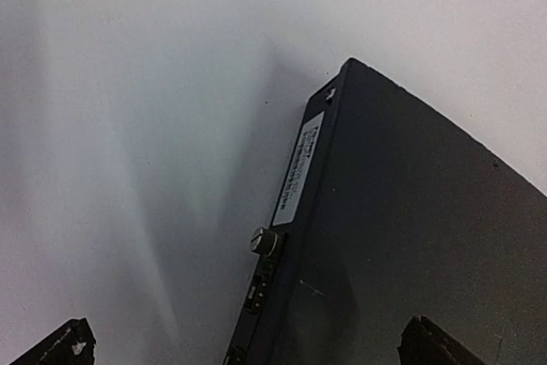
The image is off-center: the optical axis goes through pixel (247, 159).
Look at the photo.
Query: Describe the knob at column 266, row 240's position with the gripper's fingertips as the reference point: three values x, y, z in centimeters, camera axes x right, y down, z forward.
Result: (0.7, -2.3, 3.9)
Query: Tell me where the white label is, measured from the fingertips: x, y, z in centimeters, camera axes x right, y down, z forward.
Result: (1.5, -3.5, 5.4)
